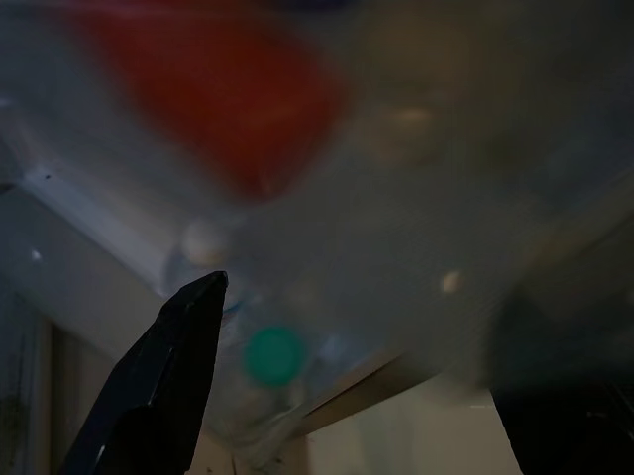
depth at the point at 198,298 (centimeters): 8.8
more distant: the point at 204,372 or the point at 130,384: point at 204,372
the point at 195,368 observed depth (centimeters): 8.1
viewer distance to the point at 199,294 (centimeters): 8.9
